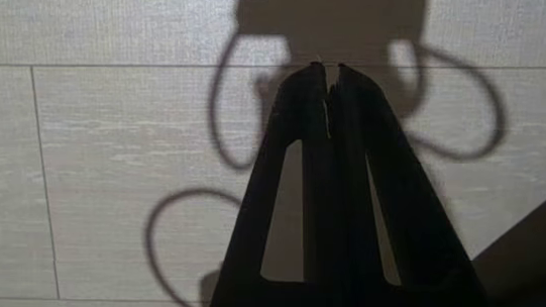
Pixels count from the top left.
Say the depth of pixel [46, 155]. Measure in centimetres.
The depth of pixel [46, 155] is 48.9 centimetres.
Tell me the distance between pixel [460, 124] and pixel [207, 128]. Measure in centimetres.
The distance from pixel [460, 124] to pixel [207, 128] is 18.5 centimetres.
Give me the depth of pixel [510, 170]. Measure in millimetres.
The z-distance from the camera to pixel [510, 170] is 490 millimetres.
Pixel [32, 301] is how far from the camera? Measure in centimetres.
Measured from the camera, pixel [32, 301] is 54.0 centimetres away.
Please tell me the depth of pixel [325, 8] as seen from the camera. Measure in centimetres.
The z-distance from the camera to pixel [325, 8] is 44.7 centimetres.
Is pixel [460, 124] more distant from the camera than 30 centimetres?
yes
